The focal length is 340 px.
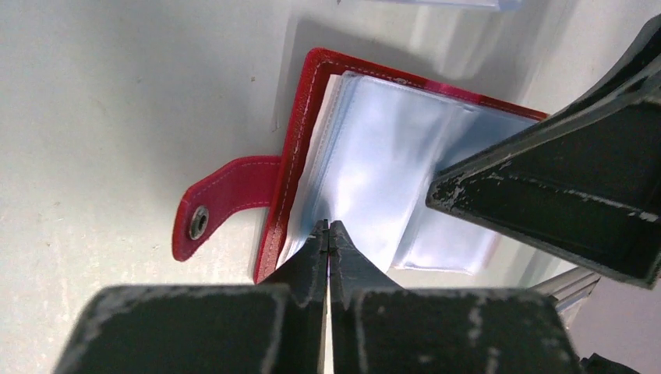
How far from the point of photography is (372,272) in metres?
0.089

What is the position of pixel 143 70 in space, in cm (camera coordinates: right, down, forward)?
(-5.3, -3.3, 9.3)

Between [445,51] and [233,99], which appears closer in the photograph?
[233,99]

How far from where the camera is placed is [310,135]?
0.127 meters

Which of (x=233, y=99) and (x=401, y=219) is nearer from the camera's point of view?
(x=233, y=99)

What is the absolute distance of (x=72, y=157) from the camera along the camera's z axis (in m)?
0.092

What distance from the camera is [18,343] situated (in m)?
0.106

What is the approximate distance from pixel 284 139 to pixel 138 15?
2.29 inches

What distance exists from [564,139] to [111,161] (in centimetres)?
15.4

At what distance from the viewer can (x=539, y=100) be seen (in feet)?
0.719

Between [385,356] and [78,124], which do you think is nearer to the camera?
[385,356]

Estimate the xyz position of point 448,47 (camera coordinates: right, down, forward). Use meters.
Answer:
(0.053, -0.064, 0.153)

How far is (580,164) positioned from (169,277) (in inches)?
6.24

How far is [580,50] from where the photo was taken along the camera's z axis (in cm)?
21.9

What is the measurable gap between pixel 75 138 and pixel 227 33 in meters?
0.052

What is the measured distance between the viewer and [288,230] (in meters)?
0.142

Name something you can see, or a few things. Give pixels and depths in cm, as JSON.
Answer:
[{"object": "card holder", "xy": [295, 132], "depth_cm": 12.4}]

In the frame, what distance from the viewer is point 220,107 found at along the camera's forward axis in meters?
0.109
